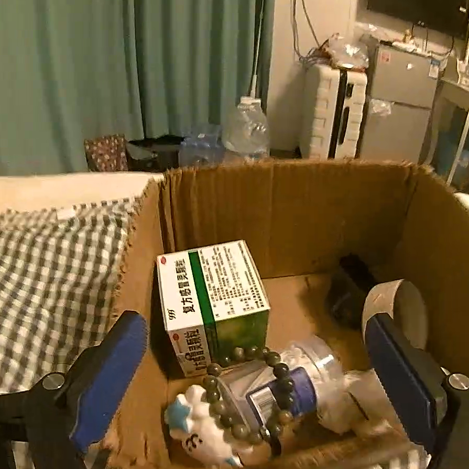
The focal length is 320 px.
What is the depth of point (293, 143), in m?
2.114
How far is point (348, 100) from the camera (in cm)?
152.5
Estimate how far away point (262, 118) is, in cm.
157.7
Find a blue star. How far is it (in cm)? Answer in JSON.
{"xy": [176, 413], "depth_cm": 20.9}
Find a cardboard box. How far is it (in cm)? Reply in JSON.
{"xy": [214, 302], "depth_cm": 23.2}
